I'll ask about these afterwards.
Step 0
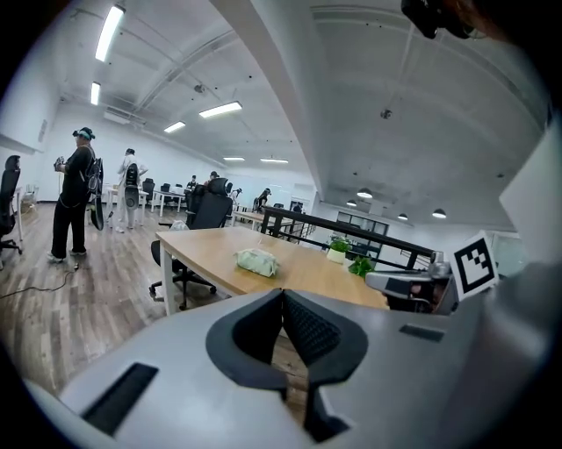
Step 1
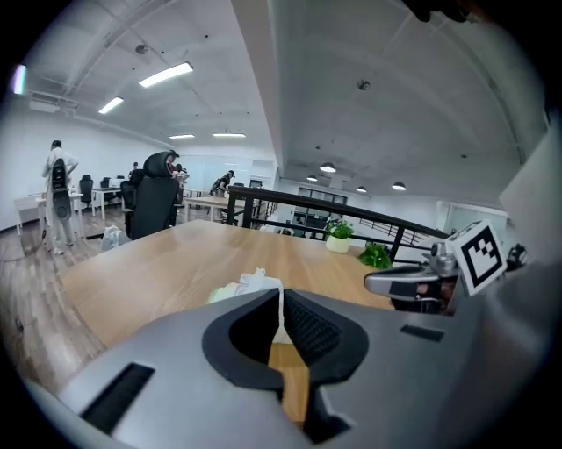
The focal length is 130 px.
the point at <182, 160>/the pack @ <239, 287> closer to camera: the pack @ <239, 287>
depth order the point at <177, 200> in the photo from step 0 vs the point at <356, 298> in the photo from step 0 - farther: the point at <177, 200> in the photo from step 0
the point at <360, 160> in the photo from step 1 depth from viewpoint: 4.66 meters
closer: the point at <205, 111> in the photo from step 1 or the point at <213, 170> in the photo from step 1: the point at <205, 111> in the photo from step 1
